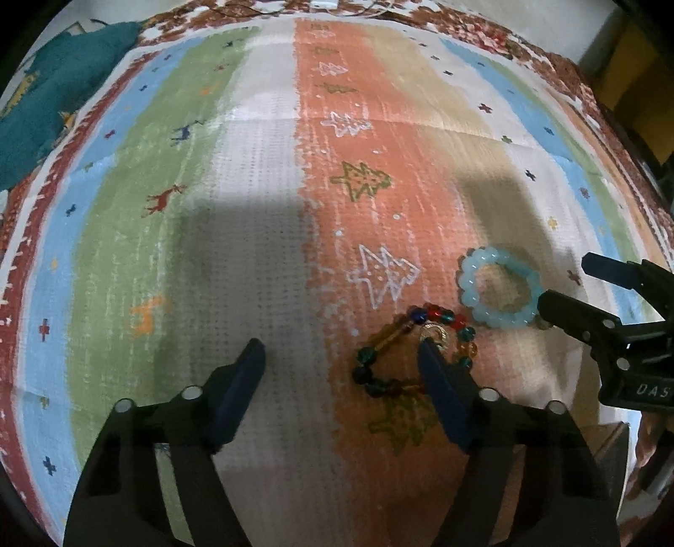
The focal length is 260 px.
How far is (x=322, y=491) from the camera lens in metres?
0.098

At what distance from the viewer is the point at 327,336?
129 mm

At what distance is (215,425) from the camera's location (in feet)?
0.197

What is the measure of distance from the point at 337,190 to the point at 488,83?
39.9cm

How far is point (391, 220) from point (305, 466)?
0.150 meters

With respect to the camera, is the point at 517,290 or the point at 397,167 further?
the point at 397,167

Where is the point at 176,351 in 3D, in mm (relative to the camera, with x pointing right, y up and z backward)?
(-88, -39, -114)

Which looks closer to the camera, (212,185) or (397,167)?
(212,185)

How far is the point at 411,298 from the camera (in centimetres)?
14.3

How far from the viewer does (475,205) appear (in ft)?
0.577

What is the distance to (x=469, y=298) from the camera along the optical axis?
0.483 ft

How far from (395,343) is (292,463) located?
0.083 m

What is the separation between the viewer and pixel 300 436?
0.109 m

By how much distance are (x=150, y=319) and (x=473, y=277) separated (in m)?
0.199

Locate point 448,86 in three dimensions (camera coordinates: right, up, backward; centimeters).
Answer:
(14.6, 26.2, -25.8)

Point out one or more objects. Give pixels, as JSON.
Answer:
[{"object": "multicoloured bead bracelet", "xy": [415, 349]}, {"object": "pale blue bead bracelet", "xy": [499, 287]}]

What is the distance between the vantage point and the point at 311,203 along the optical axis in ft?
0.517

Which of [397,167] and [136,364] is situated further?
[397,167]
